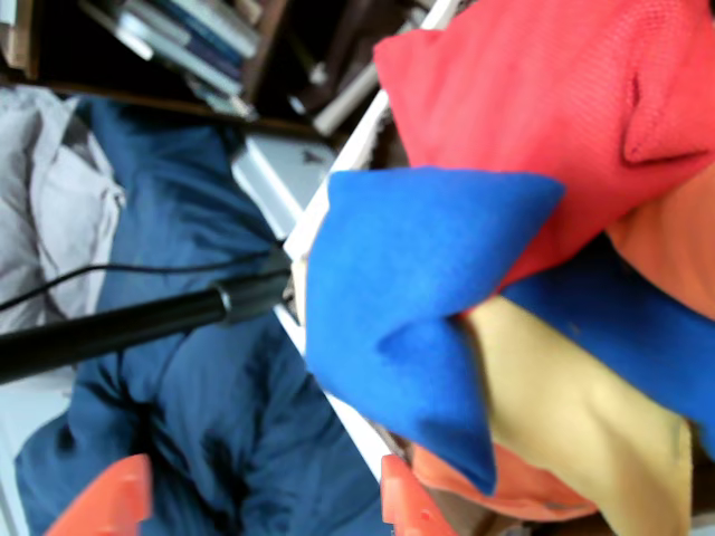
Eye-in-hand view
depth at the red beanbag at [525, 101]: 3.6 inches
point [396, 192] depth from viewpoint: 4.2 inches
more remote of point [493, 423] and point [180, 74]: Point [180, 74]
point [551, 213] distance from viewpoint: 3.6 inches
distance camera to point [631, 450]: 3.8 inches
point [375, 275] distance from lens: 4.0 inches
lens-to-point [560, 169] distance: 3.4 inches
